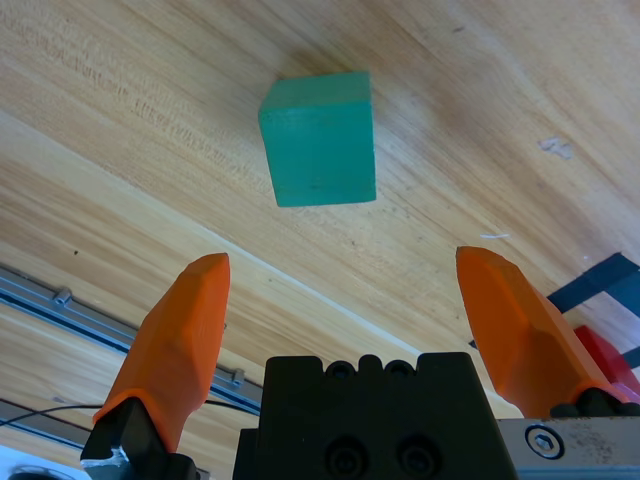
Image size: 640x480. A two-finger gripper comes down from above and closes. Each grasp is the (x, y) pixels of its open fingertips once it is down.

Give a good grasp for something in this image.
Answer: [[255, 135], [399, 122]]

